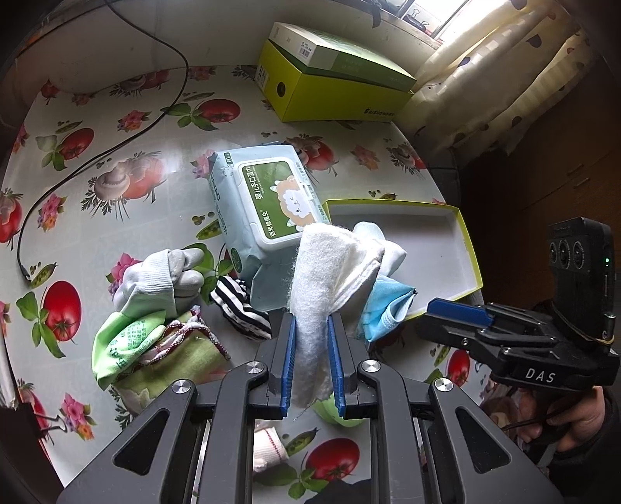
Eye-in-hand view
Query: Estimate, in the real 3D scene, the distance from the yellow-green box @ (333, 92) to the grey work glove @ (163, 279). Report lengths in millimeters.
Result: 350 mm
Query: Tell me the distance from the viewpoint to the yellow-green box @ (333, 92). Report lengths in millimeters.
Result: 308 mm
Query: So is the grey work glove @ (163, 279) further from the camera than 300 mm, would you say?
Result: No
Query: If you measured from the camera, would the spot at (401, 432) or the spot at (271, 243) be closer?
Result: The spot at (401, 432)
